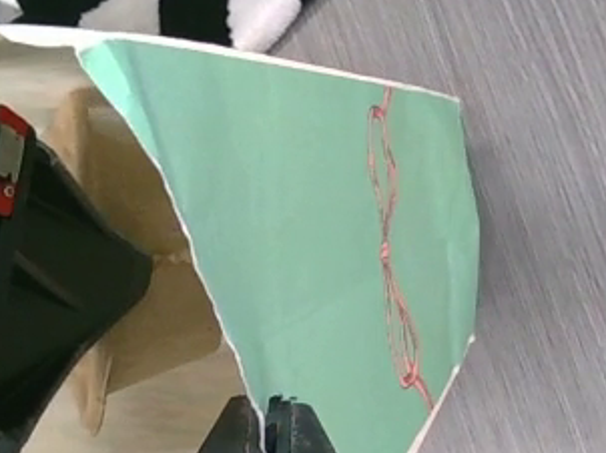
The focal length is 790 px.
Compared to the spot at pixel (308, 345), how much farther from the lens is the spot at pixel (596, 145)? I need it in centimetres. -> ~22.2 centimetres
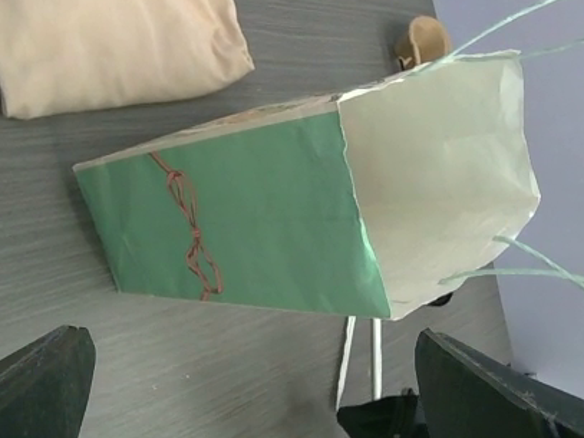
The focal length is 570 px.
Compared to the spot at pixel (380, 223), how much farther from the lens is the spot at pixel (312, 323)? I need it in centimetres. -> ~12.7 centimetres
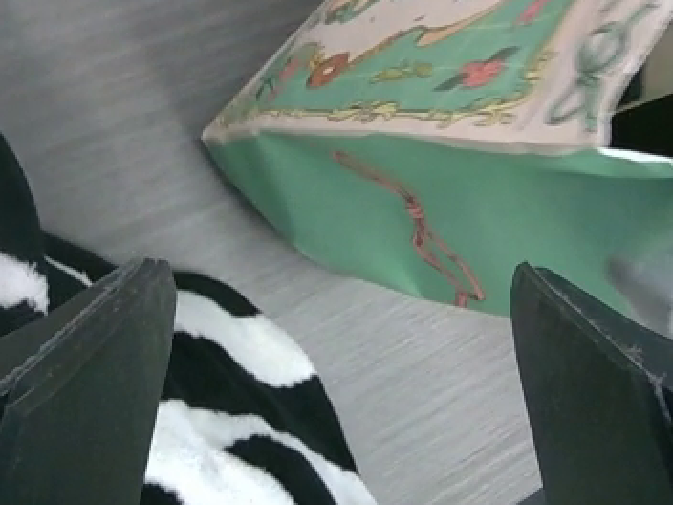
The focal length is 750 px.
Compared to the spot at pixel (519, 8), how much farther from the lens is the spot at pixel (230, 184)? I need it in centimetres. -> ~17.0 centimetres
